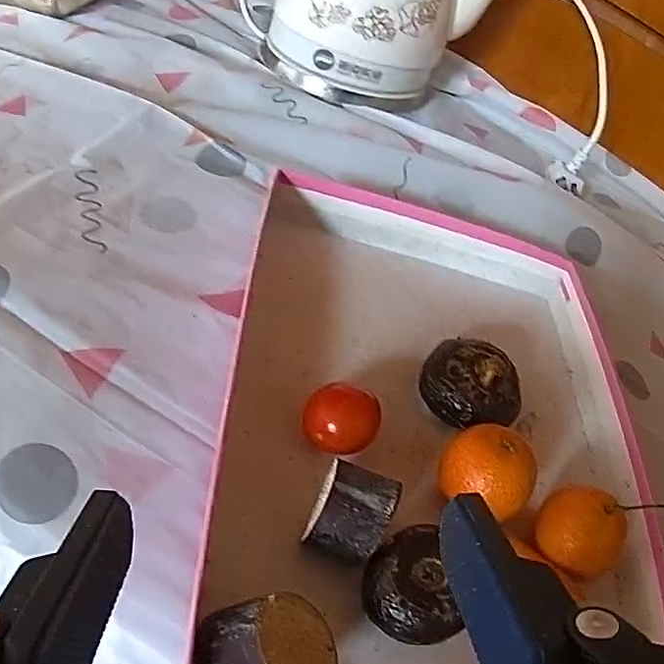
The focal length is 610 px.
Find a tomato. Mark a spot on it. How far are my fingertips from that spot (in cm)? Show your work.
Where the fingertips would meet: pixel (282, 499), depth: about 13.1 cm
Tomato: pixel (341, 416), depth: about 22.1 cm
Ahead = object depth - fingertip depth = 22.1 - 13.1 = 9.0 cm
Right of the fingertips: about 2.2 cm
Down from the fingertips: about -0.7 cm
Total distance = sqrt(ahead^2 + right^2 + down^2) = sqrt(9.0^2 + 2.2^2 + (-0.7)^2) = 9.3 cm
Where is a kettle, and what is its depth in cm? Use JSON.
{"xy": [359, 2], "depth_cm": 40.1}
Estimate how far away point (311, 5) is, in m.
0.42
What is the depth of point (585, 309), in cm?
30.5
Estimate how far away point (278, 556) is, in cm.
20.0
